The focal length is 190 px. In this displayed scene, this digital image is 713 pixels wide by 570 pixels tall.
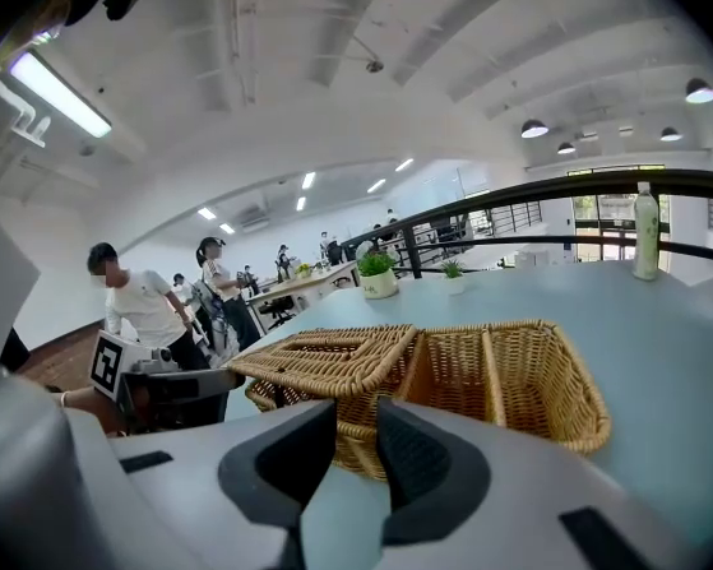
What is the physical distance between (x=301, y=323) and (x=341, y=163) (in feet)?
9.28

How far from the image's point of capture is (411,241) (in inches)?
59.05

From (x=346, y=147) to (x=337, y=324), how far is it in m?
3.11

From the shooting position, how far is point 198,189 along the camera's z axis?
203.2 cm

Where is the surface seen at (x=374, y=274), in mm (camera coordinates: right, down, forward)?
(57, -33, 615)

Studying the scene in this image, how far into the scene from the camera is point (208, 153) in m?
2.00

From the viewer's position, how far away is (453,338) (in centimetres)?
18.2

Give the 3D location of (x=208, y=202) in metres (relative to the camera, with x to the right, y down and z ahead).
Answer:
(-1.955, -1.143, 2.136)

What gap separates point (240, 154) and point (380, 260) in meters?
2.85

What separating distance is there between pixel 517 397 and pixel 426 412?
163mm

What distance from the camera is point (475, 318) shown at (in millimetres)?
326

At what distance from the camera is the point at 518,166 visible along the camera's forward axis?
419.2 cm

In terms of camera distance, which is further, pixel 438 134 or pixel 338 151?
pixel 438 134

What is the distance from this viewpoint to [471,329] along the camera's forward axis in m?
0.17

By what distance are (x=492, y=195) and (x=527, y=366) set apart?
2.964ft

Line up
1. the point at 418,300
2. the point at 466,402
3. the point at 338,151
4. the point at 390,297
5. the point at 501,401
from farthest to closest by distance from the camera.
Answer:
the point at 338,151, the point at 390,297, the point at 418,300, the point at 466,402, the point at 501,401

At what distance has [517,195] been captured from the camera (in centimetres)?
64.1

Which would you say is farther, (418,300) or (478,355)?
(418,300)

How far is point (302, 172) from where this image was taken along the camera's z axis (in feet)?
8.30

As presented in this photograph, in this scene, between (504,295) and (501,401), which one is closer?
(501,401)

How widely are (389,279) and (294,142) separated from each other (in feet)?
9.50

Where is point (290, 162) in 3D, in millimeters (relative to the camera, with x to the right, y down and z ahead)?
(-914, -1718, 2415)

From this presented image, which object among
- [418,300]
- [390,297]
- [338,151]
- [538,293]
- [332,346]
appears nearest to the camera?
[332,346]
